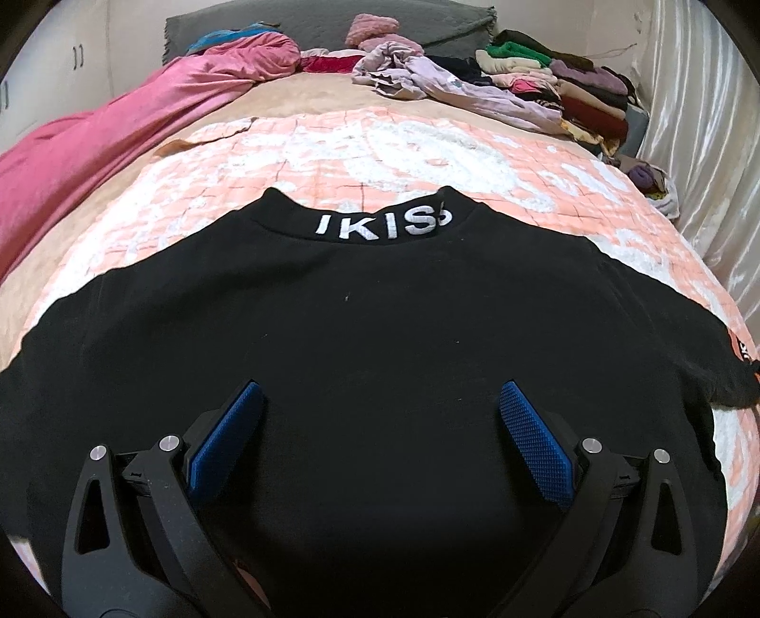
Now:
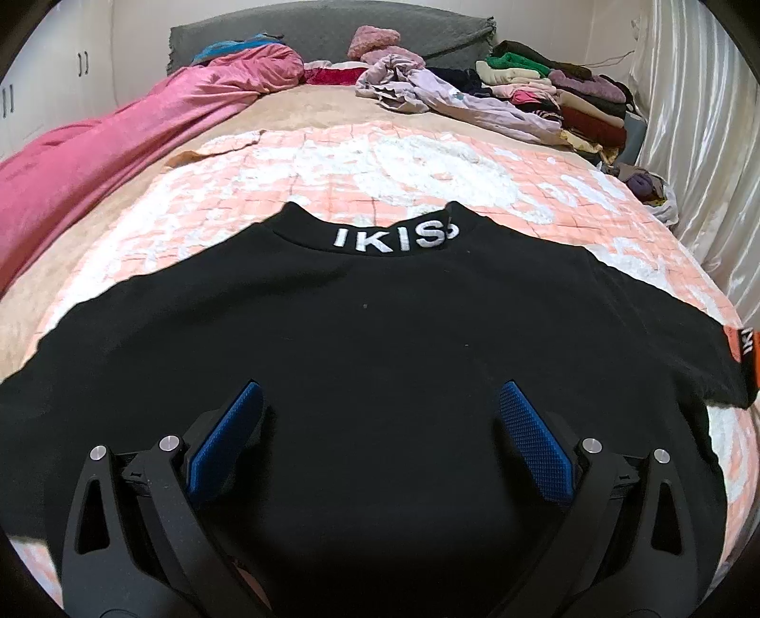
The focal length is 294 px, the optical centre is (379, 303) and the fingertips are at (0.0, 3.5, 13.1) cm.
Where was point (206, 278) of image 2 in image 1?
[185, 270]
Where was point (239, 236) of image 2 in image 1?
[216, 224]
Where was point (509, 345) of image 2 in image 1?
[505, 341]
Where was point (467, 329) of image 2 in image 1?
[458, 324]
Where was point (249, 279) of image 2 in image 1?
[223, 269]
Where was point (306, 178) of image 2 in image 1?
[294, 163]
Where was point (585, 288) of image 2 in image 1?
[587, 280]
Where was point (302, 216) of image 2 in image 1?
[284, 202]
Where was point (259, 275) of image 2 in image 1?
[233, 266]
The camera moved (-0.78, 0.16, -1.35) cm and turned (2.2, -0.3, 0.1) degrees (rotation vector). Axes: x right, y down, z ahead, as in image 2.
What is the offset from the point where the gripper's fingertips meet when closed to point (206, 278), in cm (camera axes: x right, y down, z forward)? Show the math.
Same point in image 1: (185, 270)
Lens distortion: too large to triangulate
Estimated depth ≈ 14.8 cm
Right of the camera ≈ -10.0 cm
Down from the camera ≈ -1.4 cm
Offset = (right, down, depth) − fingertips = (-10.0, -1.4, 14.8) − (0.0, 3.5, 13.1) = (-10.0, -4.9, 1.7) cm
Would the fingertips close on that exact spot? no
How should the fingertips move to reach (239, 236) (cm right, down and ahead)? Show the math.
Same point in image 1: (216, 224)
Lens distortion: too large to triangulate
Estimated depth ≈ 17.1 cm
Right of the camera ≈ -9.1 cm
Down from the camera ≈ -4.3 cm
Offset = (right, down, depth) − fingertips = (-9.1, -4.3, 17.1) − (0.0, 3.5, 13.1) = (-9.1, -7.8, 4.0) cm
Would the fingertips close on that exact spot? no
